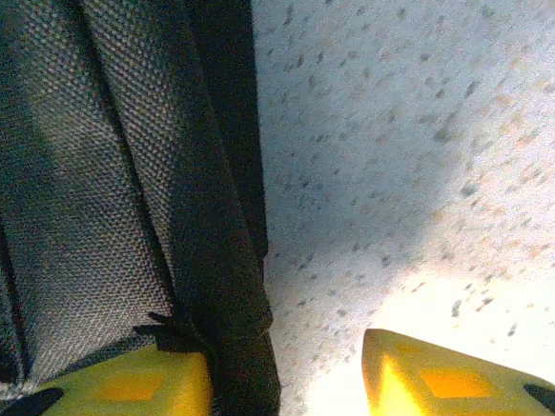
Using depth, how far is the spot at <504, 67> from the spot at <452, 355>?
Roughly 7.7 centimetres in a straight line.
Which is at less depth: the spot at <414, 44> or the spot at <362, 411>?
Looks like the spot at <414, 44>.
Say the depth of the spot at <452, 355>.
Depth: 7.3 centimetres.
